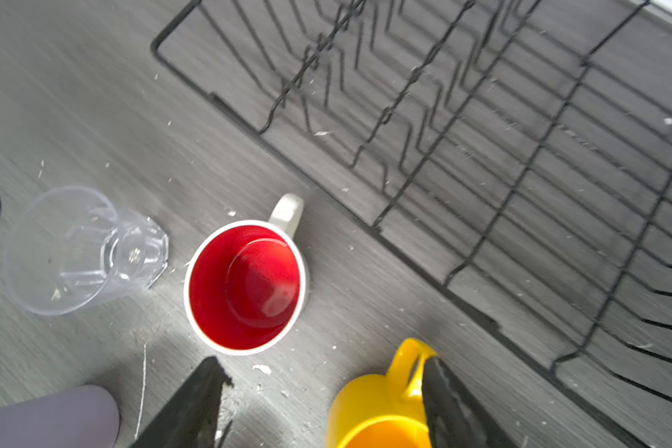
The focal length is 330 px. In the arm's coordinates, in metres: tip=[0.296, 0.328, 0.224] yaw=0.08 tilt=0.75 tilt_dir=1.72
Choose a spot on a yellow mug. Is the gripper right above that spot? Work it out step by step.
Yellow mug: at (382, 417)
Where the gripper would land: (334, 314)
Gap right in the picture: about 0.028 m
Gap up in the picture: about -0.046 m
Picture right, in the arm's axes = (cos(yaw), sin(yaw)) = (cos(0.08), sin(0.08)) = (0.997, 0.080)
Picture up, in the arm's axes = (-sin(yaw), cos(yaw)) = (-0.080, 0.997)
Move = gap right * picture right + gap up * picture up = 0.028 * (0.997, 0.080) + (-0.046) * (-0.080, 0.997) = (0.032, -0.044) m
Target = tip + move = (0.296, 0.328) + (0.032, -0.044) = (0.328, 0.284) m
Length of the move = sqrt(0.032^2 + (-0.044)^2) = 0.054 m
Lined up (within 0.02 m)? 0.054 >= 0.02, so no
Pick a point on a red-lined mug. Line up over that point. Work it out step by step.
Red-lined mug: at (246, 287)
Where the gripper would land: (334, 314)
Gap right in the picture: about -0.080 m
Gap up in the picture: about 0.023 m
Picture right, in the arm's axes = (cos(yaw), sin(yaw)) = (cos(0.08), sin(0.08)) = (0.997, 0.080)
Picture up, in the arm's axes = (-sin(yaw), cos(yaw)) = (-0.080, 0.997)
Move = gap right * picture right + gap up * picture up = -0.080 * (0.997, 0.080) + 0.023 * (-0.080, 0.997) = (-0.082, 0.017) m
Target = tip + move = (0.296, 0.328) + (-0.082, 0.017) = (0.214, 0.345) m
Length of the move = sqrt((-0.082)^2 + 0.017^2) = 0.084 m
Lined up before moving (within 0.02 m)? 0.084 >= 0.02, so no
